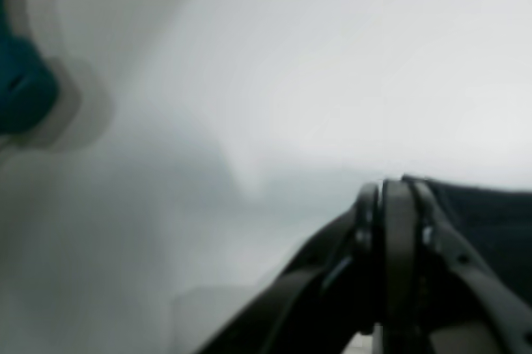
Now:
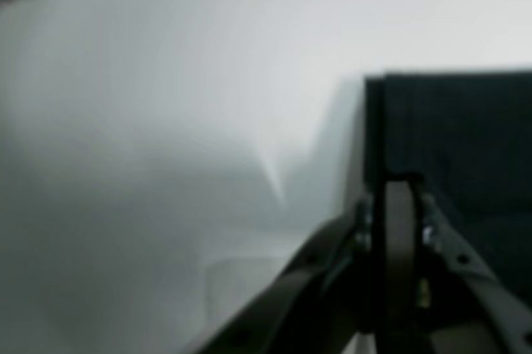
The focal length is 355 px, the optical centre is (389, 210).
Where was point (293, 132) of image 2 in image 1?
hidden
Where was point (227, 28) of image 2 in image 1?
[251, 189]
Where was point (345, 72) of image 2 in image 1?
hidden
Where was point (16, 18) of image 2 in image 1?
[52, 161]
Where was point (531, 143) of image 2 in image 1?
hidden
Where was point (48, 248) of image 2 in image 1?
out of view
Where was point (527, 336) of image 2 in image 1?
on the gripper
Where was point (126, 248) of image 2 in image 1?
out of view
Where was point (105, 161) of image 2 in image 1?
[123, 298]
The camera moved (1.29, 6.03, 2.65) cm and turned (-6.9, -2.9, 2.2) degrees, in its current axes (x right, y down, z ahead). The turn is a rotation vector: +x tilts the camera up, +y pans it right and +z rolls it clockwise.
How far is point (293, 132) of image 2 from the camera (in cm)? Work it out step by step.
In image 1: hidden, so can't triangulate
Depth by eye ≈ 18.4 cm
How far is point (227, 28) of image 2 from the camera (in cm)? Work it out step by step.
In image 1: (251, 189)
Lens distortion: small
With the camera's turn undone = (251, 189) rotated by (6.9, 2.9, -2.2) degrees = (268, 151)
Shift in y = 151 - 28 = 123 px
Pixels from centre = 151 - 210 = -59 px
Depth = (focal length · move down - pixels from centre · move ahead) / shift = (355 · 6.03 - (-59) · 2.65) / 123 = (2140.65 - (-156.35)) / 123 = 2297 / 123 = 18.7 cm
